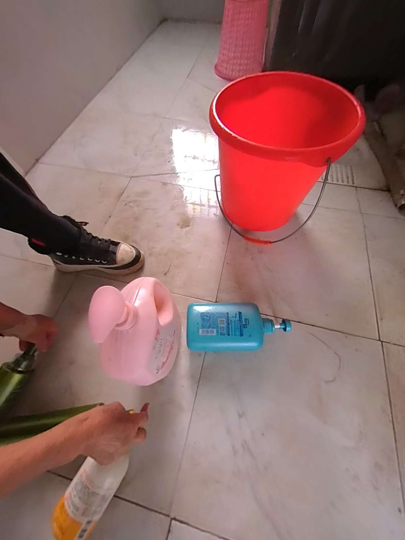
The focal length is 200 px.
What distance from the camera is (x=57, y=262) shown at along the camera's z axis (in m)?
0.517

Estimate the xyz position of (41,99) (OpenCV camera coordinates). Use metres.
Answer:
(-0.578, -0.613, 0.702)

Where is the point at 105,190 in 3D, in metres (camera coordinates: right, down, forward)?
(-0.358, -0.292, 0.720)

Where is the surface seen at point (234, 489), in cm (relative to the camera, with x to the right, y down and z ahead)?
(5.9, 40.3, 36.0)

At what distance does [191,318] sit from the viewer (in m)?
0.420

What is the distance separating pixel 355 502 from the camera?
348mm

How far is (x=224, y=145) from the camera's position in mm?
393

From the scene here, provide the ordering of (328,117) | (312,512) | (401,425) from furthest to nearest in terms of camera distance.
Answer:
(328,117) → (401,425) → (312,512)

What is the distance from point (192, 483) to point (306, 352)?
34.6 centimetres

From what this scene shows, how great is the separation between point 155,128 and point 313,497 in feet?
3.932

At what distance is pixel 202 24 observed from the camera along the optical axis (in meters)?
1.214

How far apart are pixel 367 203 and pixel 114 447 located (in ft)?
2.975

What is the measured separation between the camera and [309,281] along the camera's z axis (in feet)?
1.757

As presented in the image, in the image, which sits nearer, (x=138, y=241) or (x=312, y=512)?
(x=312, y=512)

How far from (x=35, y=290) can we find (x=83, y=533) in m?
0.529

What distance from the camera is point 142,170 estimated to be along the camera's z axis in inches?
29.51

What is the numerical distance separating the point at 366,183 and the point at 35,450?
1044mm

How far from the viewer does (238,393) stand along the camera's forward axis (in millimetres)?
427

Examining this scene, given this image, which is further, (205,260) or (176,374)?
(205,260)

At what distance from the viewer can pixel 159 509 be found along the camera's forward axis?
0.352m

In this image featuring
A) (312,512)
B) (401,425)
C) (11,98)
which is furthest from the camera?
(11,98)

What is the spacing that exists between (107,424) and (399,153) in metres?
1.225

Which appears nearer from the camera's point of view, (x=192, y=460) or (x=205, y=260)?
(x=192, y=460)
